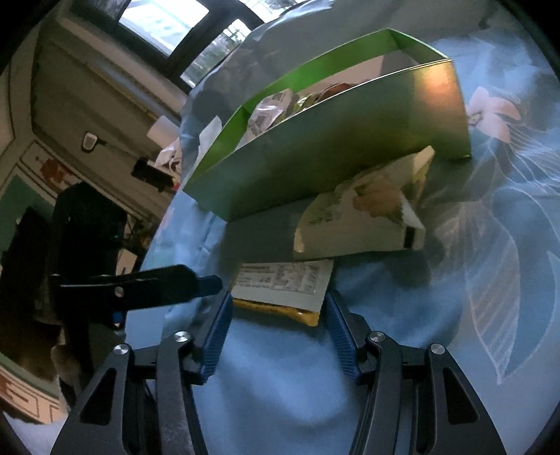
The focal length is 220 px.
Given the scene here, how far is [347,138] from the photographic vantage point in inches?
4.86

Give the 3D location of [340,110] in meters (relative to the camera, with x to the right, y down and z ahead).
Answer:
(0.036, -0.076, 0.107)

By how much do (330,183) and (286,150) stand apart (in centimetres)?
4.5

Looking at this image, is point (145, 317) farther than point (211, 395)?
Yes

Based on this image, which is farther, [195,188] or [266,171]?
[195,188]

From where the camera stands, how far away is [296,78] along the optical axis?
25.0cm

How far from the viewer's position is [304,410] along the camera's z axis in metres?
0.089

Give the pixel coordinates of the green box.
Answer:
(333,139)

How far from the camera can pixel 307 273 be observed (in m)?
0.136

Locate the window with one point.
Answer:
(164, 24)

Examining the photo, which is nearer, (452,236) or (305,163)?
(452,236)

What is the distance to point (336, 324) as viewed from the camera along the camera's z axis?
0.095 m

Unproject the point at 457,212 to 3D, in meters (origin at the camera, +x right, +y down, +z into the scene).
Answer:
(0.101, -0.015, 0.091)

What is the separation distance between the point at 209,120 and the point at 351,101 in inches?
26.62

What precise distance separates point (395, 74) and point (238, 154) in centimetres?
12.7

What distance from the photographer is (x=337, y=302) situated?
102 mm

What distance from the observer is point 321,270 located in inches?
5.16

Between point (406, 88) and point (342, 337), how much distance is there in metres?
0.130

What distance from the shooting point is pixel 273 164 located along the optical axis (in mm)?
162
